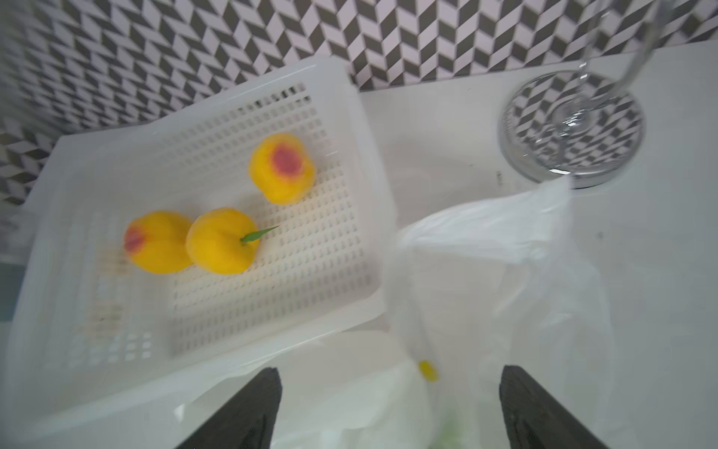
**Question:** What's the depth of the spot at x=381, y=96 in this frame?
[A] 10.8 inches
[B] 15.5 inches
[C] 7.5 inches
[D] 22.2 inches
**Answer:** B

**Question:** What's the depth of the spot at x=661, y=295 in this frame?
[A] 18.7 inches
[B] 9.2 inches
**Answer:** B

**Question:** What's the depth of the spot at x=616, y=370 in this frame?
[A] 8.6 inches
[B] 15.5 inches
**Answer:** A

